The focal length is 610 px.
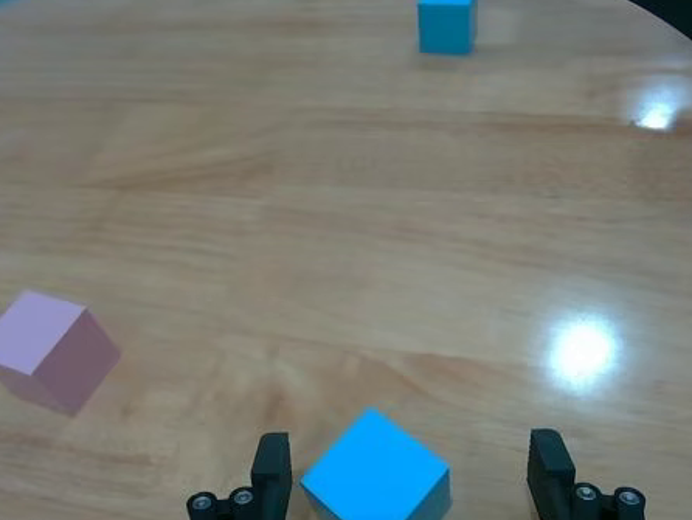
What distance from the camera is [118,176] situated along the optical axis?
0.324m

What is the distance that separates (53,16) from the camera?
0.470m

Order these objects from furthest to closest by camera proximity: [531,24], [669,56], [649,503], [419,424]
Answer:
[531,24], [669,56], [419,424], [649,503]

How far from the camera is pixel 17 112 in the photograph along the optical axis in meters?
0.382

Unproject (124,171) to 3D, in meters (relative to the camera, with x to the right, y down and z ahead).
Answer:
(-0.116, -0.046, 0.326)

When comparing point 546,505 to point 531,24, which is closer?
point 546,505

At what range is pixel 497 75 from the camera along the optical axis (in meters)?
0.339

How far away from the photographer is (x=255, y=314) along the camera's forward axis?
0.815 ft

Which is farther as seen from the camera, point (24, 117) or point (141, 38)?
point (141, 38)

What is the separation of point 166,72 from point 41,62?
0.100 meters

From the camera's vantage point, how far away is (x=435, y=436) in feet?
0.661

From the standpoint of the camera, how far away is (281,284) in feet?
0.843

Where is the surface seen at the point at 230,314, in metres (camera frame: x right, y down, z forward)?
(-0.047, 0.022, 0.250)

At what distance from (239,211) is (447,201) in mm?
98

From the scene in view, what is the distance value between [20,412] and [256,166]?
0.153m

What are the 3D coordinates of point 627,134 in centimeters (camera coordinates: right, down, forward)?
(13.7, -6.1, 29.2)

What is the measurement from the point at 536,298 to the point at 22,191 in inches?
10.46

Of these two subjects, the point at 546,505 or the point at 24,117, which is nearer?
the point at 546,505

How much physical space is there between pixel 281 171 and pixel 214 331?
0.322ft

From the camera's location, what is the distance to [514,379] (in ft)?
0.694

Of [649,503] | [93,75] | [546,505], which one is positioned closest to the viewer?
[546,505]

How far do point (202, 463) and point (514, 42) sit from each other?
11.42 inches

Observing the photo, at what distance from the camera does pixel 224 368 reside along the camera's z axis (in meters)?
0.233
